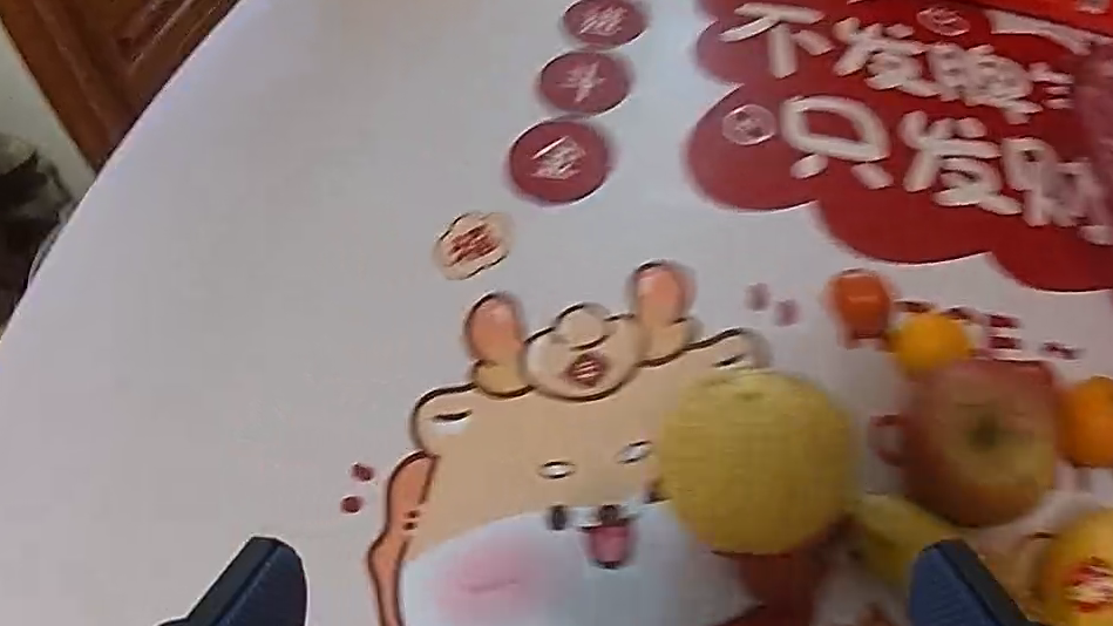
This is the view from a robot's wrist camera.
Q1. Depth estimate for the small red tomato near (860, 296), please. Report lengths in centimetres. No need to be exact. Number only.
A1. 29

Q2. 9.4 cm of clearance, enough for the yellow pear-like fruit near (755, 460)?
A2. yes

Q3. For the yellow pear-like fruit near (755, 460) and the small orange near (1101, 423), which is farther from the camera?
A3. small orange

